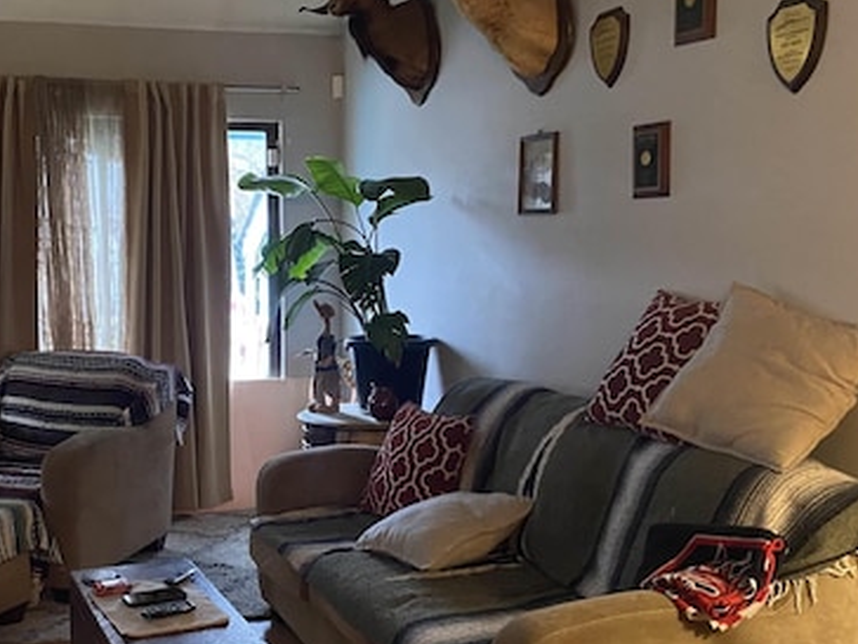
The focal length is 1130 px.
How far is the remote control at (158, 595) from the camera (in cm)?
284.6
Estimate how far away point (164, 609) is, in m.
2.740
